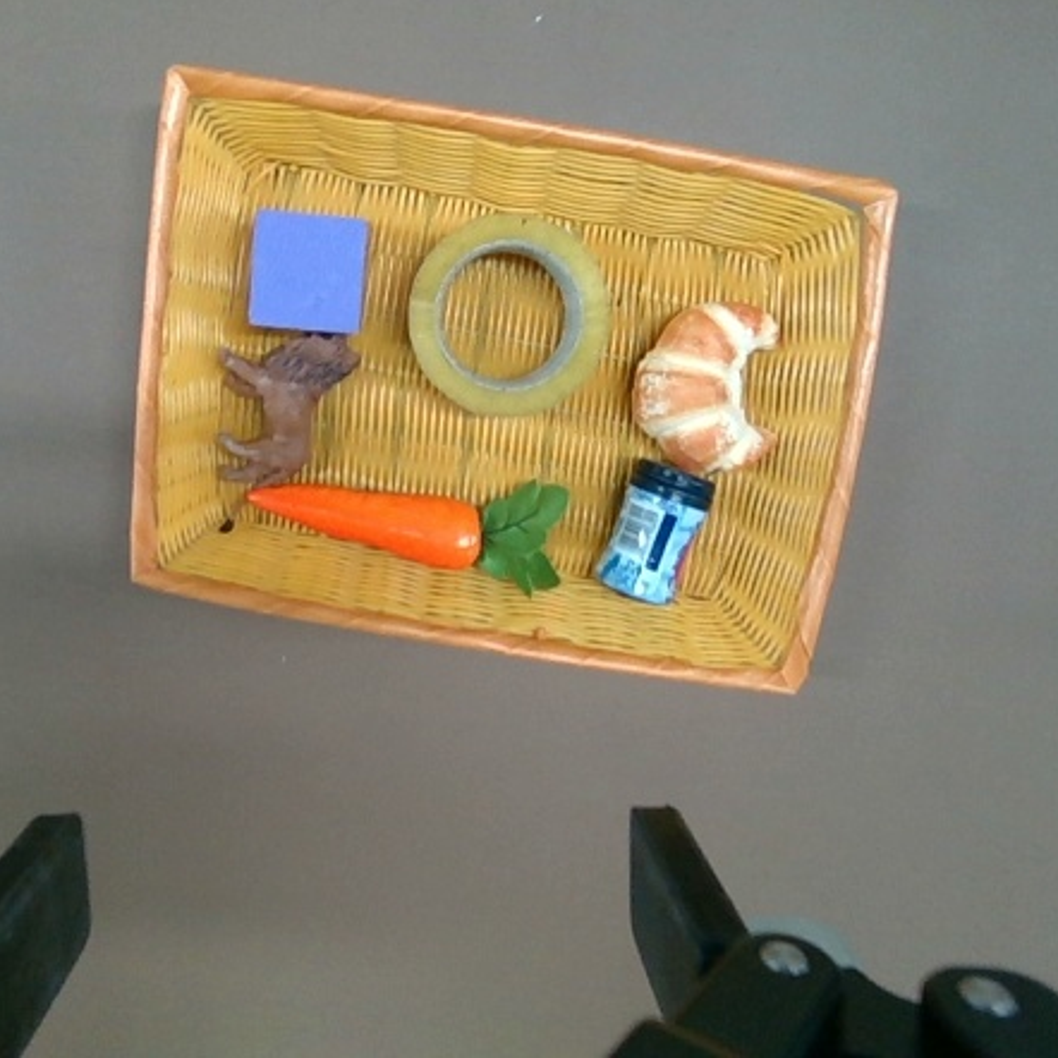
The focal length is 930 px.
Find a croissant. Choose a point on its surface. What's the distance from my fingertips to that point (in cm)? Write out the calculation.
Where the fingertips would meet: at (361, 824), depth ≈ 16.4 cm
Croissant: at (690, 410), depth ≈ 52.1 cm
Forward = object depth − fingertip depth = 52.1 − 16.4 = 35.7 cm
Right of the fingertips ≈ 16.2 cm
Down from the fingertips ≈ -10.3 cm
Distance = √(forward² + right² + down²) = √(35.7² + 16.2² + (-10.3)²) = 40.5 cm
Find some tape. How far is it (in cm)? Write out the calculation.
Location: (530, 238)
Opposite edges: (496, 415), (521, 216)
Span in pixels = √((521 − 496)² + (415 − 216)²) = 201 px
Physical span ≈ 11.0 cm
Distance = focal length × physical span ÷ span in pixels = 930 × 11.0 ÷ 201 = 50.9 cm
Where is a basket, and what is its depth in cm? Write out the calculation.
Location: (685, 226)
Opposite edges: (145, 328), (860, 440)
Span in pixels = √((860 − 145)² + (440 − 328)²) = 724 px
Physical span ≈ 39.5 cm
Distance = focal length × physical span ÷ span in pixels = 930 × 39.5 ÷ 724 = 50.7 cm
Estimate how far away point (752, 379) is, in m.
0.559
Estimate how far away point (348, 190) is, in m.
0.546
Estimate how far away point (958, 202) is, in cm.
54.5
